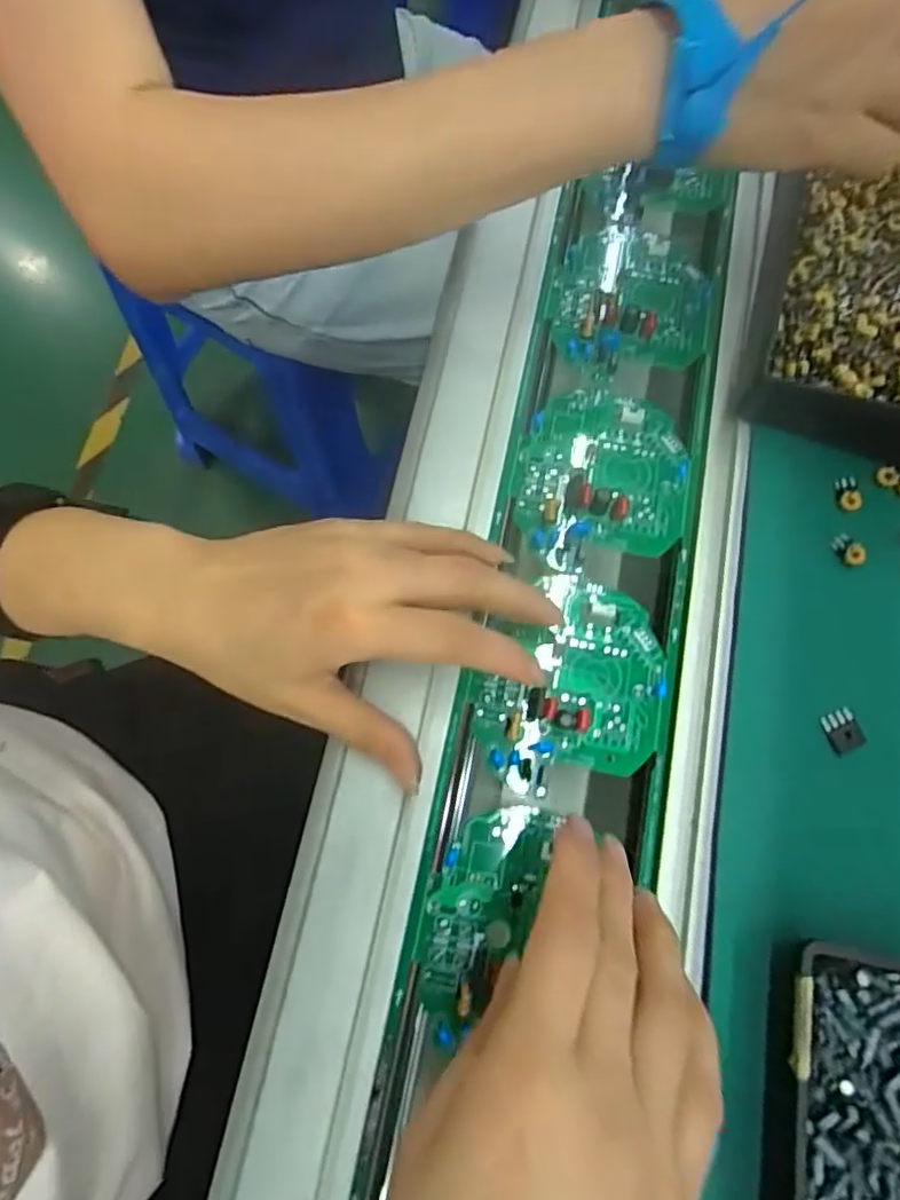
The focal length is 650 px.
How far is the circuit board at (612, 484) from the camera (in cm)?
31.6
